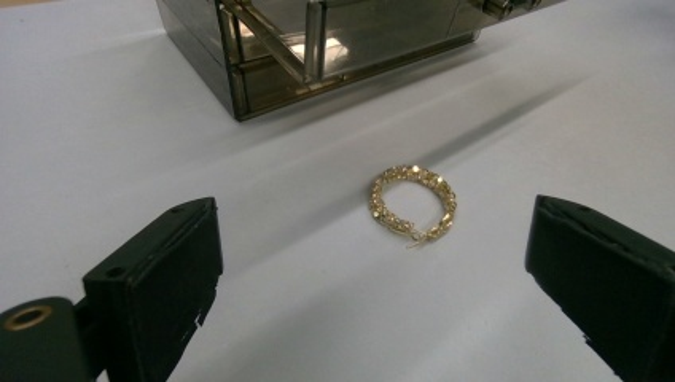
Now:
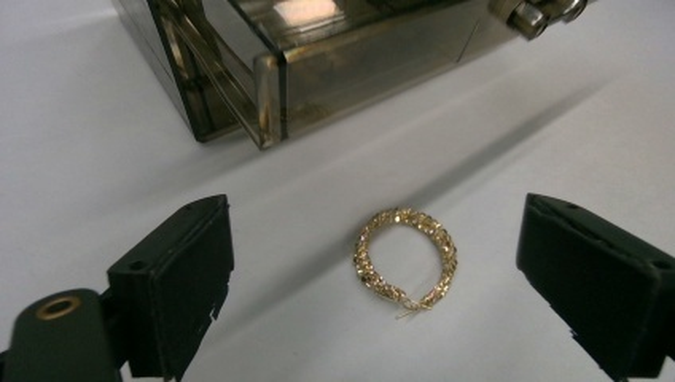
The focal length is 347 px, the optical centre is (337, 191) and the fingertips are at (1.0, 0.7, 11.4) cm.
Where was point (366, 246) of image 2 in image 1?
[379, 193]
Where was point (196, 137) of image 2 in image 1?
[235, 117]
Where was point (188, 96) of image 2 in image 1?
[233, 77]
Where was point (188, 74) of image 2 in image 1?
[235, 59]
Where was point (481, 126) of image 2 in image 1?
[473, 111]
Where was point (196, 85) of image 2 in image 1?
[239, 69]
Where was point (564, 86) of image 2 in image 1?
[543, 83]
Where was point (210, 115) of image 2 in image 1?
[248, 99]
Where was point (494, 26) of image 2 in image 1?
[472, 11]
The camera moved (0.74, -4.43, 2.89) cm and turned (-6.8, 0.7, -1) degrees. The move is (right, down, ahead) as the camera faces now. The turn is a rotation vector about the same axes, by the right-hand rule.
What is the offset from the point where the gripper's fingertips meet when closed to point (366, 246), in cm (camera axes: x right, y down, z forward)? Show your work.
Match in image 1: (379, 193)
Lens distortion: small
Corrected for the turn = (379, 193) rotated by (6.8, -0.7, 1) degrees = (375, 152)
Disparity in y = 152 - 246 = -94 px
Pixels from centre = 152 - 191 = -39 px
Depth = (focal length * move down - pixels from centre * move ahead) / disparity = (347 * (-4.43) - (-39) * 2.89) / (-94) = (-1537.21 - (-112.71)) / (-94) = -1424.5 / (-94) = 15.2 cm
Right of the camera = (x - centre x) * depth / focal length = (366 - 337) * 15.2 / 347 = 1.3 cm
Down from the camera = (y - centre y) * depth / focal length = (246 - 191) * 15.2 / 347 = 2.4 cm
From the fingertips = (right, down, depth) - fingertips = (1.3, 2.4, 15.2) - (1.0, 0.7, 11.4) = (0.3, 1.7, 3.8) cm
Between the fingers? no
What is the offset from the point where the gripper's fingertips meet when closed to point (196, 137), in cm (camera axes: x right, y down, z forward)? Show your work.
Match in image 1: (235, 117)
Lens distortion: small
Corrected for the turn = (235, 117) rotated by (6.8, -0.7, 1) degrees = (229, 70)
Disparity in y = 70 - 137 = -67 px
Pixels from centre = 70 - 191 = -121 px
Depth = (focal length * move down - pixels from centre * move ahead) / disparity = (347 * (-4.43) - (-121) * 2.89) / (-67) = (-1537.21 - (-349.69)) / (-67) = -1187.52 / (-67) = 17.7 cm
Right of the camera = (x - centre x) * depth / focal length = (196 - 337) * 17.7 / 347 = -7.2 cm
Down from the camera = (y - centre y) * depth / focal length = (137 - 191) * 17.7 / 347 = -2.8 cm
From the fingertips = (right, down, depth) - fingertips = (-7.2, -2.8, 17.7) - (1.0, 0.7, 11.4) = (-8.2, -3.5, 6.3) cm
Between the fingers? no
